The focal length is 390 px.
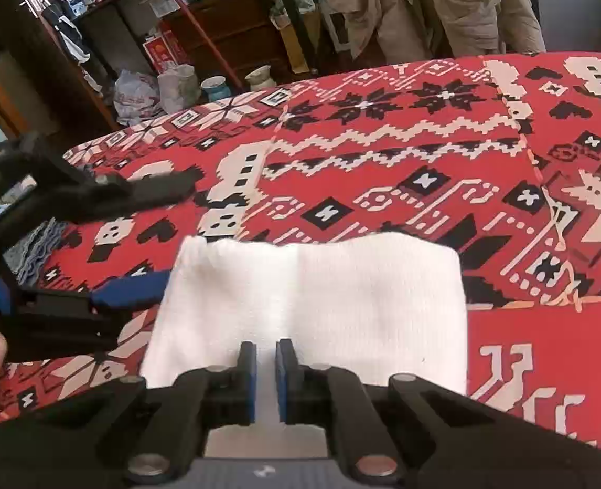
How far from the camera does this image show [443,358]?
14.1 centimetres

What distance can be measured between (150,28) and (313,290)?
7.627 feet

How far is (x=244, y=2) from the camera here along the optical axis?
1.435 metres

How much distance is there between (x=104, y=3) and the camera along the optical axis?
5.221 feet

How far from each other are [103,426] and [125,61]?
2450 mm

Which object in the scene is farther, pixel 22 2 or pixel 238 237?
pixel 22 2

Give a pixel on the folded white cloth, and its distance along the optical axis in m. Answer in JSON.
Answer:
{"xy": [321, 300], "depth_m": 0.167}

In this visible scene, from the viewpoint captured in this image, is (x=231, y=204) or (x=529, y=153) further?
(x=231, y=204)

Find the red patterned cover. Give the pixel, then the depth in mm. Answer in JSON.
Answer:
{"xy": [384, 147], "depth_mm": 305}

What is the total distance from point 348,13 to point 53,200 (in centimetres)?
106.6

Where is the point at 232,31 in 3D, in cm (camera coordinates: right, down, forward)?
(-28.6, -95.8, 154.2)

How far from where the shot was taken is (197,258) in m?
0.197

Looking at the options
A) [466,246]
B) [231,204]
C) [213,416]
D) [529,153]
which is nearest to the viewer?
[213,416]

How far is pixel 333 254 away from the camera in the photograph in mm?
184

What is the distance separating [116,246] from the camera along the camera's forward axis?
1.086 ft

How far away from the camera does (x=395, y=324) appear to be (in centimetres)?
15.3

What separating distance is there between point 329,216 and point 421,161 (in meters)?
0.084

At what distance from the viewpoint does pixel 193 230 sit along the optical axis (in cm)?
30.9

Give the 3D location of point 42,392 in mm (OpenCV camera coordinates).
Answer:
(-199, 115, 238)
